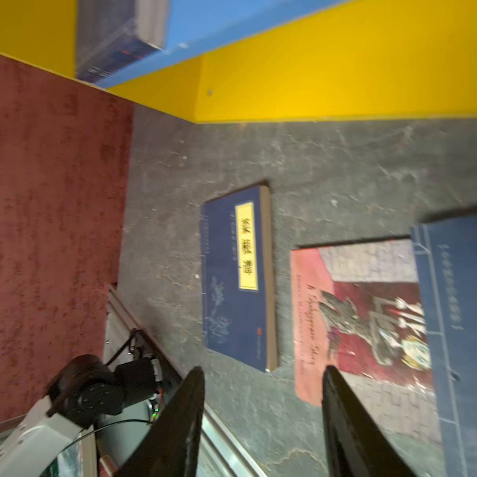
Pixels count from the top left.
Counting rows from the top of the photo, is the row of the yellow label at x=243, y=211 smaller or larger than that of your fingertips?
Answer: The row number is smaller for the yellow label at x=243, y=211.
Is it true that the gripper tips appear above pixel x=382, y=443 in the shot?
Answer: Yes.
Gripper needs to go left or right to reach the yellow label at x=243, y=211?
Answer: Left, I think.
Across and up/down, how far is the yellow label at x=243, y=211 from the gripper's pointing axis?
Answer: Move 1.4 centimetres left and 3.3 centimetres down.
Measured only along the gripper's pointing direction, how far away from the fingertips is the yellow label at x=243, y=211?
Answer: About 22.6 centimetres.
